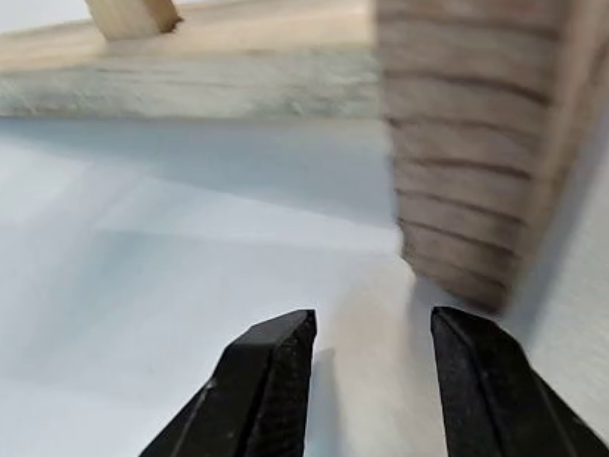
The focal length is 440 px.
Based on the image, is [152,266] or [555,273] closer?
[555,273]

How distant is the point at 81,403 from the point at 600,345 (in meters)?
0.124

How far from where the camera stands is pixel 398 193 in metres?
0.092

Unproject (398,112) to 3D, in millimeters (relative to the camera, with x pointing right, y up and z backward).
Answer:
(16, 20, -79)

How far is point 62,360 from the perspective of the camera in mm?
126

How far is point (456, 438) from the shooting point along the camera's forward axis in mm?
68

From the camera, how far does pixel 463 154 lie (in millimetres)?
77

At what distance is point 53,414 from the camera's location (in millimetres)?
115

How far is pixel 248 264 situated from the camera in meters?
0.132

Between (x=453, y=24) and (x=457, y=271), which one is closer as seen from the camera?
(x=453, y=24)

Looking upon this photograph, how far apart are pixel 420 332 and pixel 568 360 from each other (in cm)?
3.2

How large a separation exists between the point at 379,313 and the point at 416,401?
0.025 m

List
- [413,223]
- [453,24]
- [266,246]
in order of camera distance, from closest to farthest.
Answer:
[453,24]
[413,223]
[266,246]

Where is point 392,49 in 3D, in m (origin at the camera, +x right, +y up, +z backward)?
(0.014, 0.028, -0.074)

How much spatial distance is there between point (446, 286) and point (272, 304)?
4.6 cm

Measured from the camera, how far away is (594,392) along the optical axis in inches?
3.20

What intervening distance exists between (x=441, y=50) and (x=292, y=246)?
7.4cm

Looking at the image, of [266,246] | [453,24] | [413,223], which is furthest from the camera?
[266,246]

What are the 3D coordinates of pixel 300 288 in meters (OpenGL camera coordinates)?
(-0.001, -0.016, -0.121)

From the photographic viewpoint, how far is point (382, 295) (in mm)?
112

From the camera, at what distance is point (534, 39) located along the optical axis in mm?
63

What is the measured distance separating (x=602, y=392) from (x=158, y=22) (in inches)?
7.55
